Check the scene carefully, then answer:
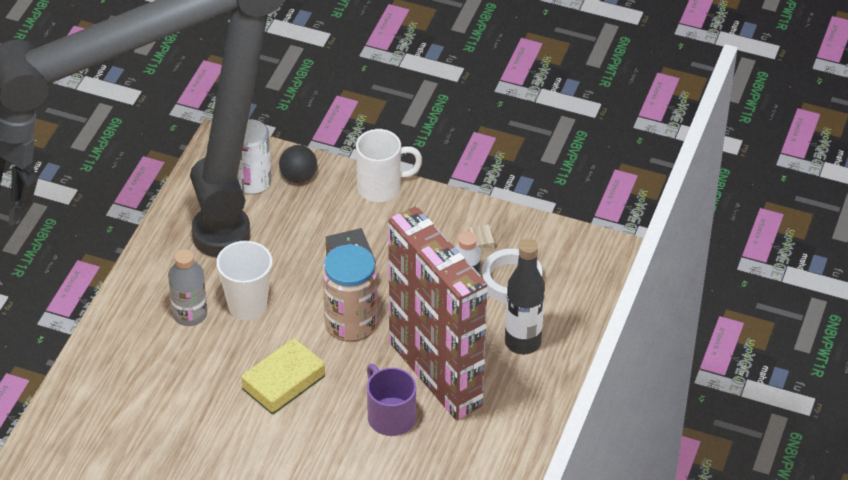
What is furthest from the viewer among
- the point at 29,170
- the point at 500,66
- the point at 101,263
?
the point at 500,66

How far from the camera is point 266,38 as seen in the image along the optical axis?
5477 millimetres

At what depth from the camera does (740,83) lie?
5.386m

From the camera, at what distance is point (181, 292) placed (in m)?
3.803

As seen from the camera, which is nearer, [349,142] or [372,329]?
[372,329]

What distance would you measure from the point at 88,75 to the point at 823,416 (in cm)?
184.7

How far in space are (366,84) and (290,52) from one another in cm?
20.6

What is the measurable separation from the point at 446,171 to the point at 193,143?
1.140 metres

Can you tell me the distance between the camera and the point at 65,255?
5.018 metres

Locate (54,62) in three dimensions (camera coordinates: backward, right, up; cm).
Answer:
(-359.2, -56.2, 27.0)

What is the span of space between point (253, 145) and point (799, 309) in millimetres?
1466

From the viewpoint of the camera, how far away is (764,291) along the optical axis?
4.963 metres

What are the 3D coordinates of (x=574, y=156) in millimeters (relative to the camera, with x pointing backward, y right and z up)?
(-5226, 333, 185)

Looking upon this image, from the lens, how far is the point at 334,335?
3.843 meters

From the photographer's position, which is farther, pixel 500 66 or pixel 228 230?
pixel 500 66

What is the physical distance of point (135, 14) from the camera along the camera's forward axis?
3591mm

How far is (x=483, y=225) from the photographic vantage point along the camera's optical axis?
3994mm
